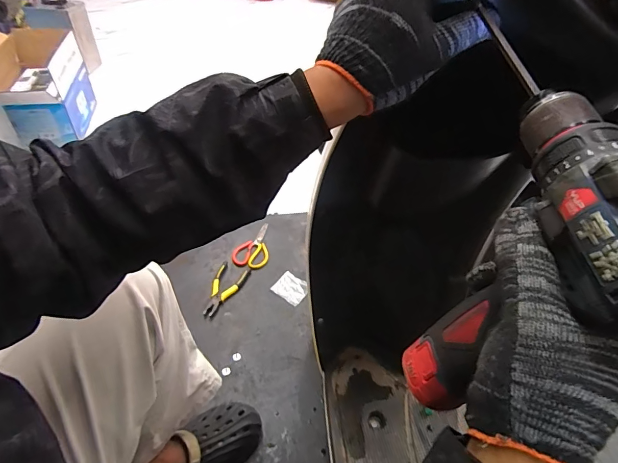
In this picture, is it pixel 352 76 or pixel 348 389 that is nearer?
pixel 352 76

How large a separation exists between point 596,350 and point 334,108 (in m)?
0.224

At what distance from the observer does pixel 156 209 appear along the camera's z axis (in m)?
0.304

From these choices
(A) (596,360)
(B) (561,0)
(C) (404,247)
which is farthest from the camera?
(C) (404,247)

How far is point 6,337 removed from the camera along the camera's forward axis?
298mm

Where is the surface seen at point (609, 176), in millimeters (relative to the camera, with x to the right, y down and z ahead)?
(139, -26, 174)

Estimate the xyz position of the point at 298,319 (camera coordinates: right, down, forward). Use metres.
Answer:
(-0.029, 0.244, 1.076)

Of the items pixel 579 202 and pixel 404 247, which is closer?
pixel 579 202

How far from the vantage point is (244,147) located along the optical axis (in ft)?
0.981

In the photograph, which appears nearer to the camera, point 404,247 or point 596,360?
point 596,360

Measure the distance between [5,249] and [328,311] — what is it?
456mm

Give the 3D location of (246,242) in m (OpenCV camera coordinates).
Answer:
(-0.200, 0.035, 1.257)

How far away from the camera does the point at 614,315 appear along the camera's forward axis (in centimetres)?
16.6

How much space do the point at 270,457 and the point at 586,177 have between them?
0.843m

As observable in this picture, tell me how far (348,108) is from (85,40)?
7.417 ft

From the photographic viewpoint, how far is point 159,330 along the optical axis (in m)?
0.518

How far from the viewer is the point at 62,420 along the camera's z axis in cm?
45.9

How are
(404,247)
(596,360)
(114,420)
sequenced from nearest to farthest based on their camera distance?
(596,360), (114,420), (404,247)

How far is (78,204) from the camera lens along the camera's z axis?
11.70 inches

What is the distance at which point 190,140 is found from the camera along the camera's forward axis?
0.968ft

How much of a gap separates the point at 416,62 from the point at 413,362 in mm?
228

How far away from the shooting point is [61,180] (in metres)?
0.291

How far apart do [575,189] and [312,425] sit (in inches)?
32.92
